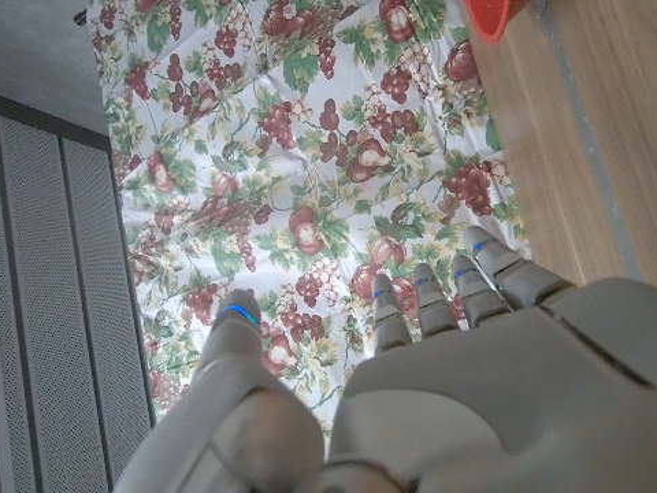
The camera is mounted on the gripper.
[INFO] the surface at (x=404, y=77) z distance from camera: 580 millimeters
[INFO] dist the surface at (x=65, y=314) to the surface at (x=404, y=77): 1423 millimeters
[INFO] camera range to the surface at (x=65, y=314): 1247 millimeters
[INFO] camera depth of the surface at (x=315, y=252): 602 millimeters
